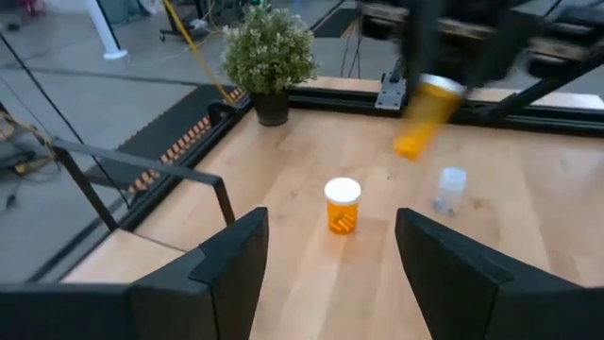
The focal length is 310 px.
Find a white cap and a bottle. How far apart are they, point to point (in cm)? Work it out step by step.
White cap: at (343, 188), depth ≈ 38.5 cm
Bottle: at (435, 103), depth ≈ 21.7 cm
Offset in the image plane ≈ 8.2 cm
Depth offset = 38.5 − 21.7 = 16.8 cm
Distance = √(offset in the image plane² + depth offset²) = √(8.2² + 16.8²) = 18.7 cm
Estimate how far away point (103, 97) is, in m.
2.897
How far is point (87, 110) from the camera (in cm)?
271.4
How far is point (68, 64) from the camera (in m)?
3.715
